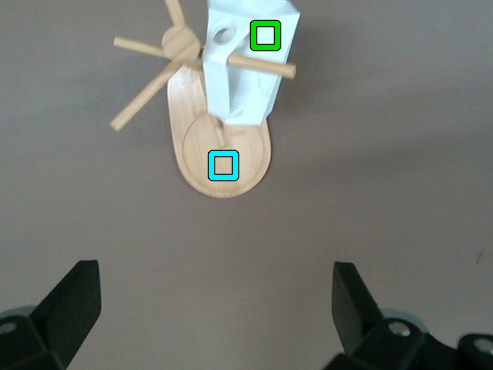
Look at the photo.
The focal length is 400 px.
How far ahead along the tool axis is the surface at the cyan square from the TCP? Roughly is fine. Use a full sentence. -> Looking down the gripper's axis, the fingertips are behind the surface at the cyan square by 41 centimetres.
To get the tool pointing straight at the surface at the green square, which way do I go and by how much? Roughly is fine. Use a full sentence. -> Centering the claw on the surface at the green square means moving it 3 centimetres to the right and 13 centimetres up.
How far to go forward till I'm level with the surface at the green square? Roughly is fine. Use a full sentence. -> Along where the gripper points, the separation between its tips and the surface at the green square is 17 centimetres.
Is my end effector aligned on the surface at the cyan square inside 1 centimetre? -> no
